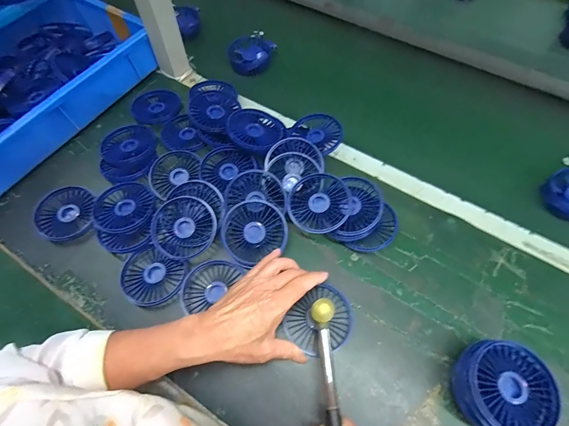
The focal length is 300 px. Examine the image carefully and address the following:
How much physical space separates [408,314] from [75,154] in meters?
0.589

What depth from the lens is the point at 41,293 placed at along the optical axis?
51.48 inches

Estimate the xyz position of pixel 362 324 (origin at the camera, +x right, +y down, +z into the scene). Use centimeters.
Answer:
(10.1, 14.5, 38.9)

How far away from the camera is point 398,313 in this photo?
15.52 inches

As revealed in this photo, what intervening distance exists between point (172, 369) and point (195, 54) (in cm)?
71.1

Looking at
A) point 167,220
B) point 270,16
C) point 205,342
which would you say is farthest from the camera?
point 270,16

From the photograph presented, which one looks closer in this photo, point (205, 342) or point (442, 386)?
point (205, 342)

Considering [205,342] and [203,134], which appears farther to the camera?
[203,134]

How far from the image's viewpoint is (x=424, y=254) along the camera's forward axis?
16.79 inches

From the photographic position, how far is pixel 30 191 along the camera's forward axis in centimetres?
47.4

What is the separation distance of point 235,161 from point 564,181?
1.754ft

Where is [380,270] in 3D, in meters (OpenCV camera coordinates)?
(0.134, 0.081, 0.419)

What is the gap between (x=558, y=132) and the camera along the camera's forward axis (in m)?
0.734

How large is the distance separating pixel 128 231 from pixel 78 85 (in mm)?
261

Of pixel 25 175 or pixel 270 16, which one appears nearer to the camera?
pixel 25 175

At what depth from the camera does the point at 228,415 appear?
345mm

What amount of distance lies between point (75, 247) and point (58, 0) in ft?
1.616

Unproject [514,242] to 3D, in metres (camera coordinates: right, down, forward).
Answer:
(0.340, 0.043, 0.442)

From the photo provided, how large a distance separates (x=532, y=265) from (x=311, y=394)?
34.9cm

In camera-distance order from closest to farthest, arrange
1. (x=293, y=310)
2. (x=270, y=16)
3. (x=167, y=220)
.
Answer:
1. (x=293, y=310)
2. (x=167, y=220)
3. (x=270, y=16)

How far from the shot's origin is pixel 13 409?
0.582ft

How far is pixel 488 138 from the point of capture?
0.787 m

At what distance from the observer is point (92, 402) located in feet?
0.679
